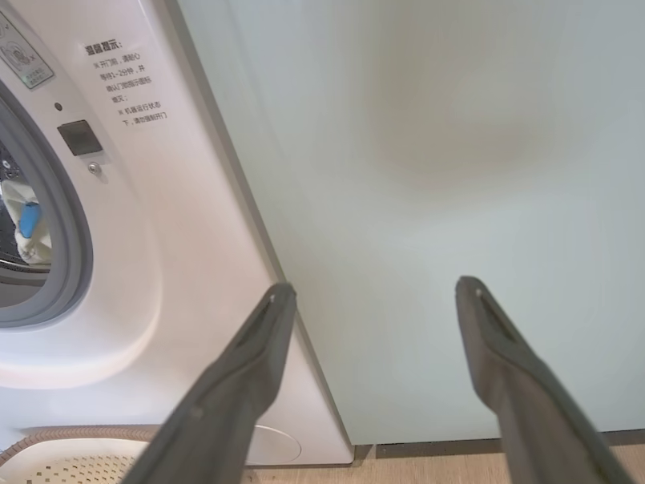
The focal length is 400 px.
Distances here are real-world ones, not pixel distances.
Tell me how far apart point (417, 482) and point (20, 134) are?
0.543m

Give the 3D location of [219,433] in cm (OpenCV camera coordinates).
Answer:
(-1.7, 3.3, 6.9)

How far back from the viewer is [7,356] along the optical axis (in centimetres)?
47.4

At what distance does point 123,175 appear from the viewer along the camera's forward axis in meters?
0.298

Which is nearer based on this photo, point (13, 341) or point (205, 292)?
point (205, 292)

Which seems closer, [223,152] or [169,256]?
[223,152]

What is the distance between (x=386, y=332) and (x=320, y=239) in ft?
0.371

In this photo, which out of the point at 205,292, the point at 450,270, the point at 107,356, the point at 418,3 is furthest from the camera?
the point at 107,356

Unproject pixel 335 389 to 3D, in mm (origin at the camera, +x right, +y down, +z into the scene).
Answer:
(13, 150, 401)

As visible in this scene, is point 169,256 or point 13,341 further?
point 13,341

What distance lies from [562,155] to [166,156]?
0.250m

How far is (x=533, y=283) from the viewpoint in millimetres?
286

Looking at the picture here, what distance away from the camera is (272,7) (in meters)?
0.203

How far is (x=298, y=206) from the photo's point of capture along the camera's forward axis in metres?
0.274

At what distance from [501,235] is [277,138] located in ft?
0.542

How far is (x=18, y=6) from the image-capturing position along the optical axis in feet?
0.723

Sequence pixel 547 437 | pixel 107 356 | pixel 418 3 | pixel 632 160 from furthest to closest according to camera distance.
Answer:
pixel 107 356 > pixel 632 160 > pixel 418 3 > pixel 547 437

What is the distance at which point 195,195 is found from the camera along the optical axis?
0.916 feet

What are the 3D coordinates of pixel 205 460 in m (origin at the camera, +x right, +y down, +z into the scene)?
(-0.019, 0.035, 0.065)

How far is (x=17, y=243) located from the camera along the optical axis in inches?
19.89

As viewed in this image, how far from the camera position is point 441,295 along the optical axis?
0.305 meters

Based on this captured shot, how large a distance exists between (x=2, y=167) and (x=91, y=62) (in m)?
0.303

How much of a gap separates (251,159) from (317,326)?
0.160 meters
